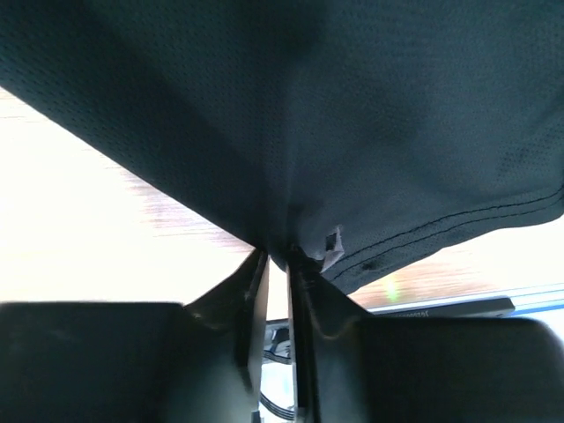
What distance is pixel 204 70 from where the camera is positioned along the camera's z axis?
74 mm

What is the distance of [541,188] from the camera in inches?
5.25

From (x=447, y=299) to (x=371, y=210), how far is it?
6.87 inches

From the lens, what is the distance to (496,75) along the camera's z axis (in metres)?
0.09

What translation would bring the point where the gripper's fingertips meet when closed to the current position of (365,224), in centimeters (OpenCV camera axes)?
(3.7, -1.2, -0.4)

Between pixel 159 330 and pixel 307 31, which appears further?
pixel 307 31

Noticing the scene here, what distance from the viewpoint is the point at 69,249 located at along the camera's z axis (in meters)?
0.13

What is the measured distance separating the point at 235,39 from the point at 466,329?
65 millimetres

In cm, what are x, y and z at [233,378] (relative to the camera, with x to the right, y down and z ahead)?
(-0.9, 2.9, 6.0)

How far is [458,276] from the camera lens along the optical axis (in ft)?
0.77

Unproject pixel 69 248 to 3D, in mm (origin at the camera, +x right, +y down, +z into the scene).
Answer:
(-83, 14, 132)

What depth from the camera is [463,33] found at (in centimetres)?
7.5

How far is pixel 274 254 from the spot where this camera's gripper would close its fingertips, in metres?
0.002

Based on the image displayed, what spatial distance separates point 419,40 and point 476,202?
9.1 cm

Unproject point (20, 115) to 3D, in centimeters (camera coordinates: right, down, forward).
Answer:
(-6.3, -2.3, 8.2)

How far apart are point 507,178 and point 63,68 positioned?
5.34 inches

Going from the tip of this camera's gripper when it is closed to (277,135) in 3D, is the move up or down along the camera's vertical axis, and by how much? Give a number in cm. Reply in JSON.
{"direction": "up", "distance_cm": 3.9}

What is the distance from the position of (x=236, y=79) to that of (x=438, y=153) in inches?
2.66

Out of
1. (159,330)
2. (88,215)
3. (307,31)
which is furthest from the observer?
(88,215)

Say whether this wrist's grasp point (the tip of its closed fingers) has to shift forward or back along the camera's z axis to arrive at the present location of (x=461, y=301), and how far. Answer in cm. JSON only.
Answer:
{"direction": "forward", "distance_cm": 12.5}

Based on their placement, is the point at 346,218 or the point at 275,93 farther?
the point at 346,218

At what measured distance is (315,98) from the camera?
0.277 feet

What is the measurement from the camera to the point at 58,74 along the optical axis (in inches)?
2.58

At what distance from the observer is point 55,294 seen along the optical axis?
16.2cm

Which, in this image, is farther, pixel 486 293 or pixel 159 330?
pixel 486 293

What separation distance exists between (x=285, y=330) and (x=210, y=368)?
8.18 inches

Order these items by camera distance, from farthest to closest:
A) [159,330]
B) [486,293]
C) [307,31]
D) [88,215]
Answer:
[486,293]
[88,215]
[307,31]
[159,330]
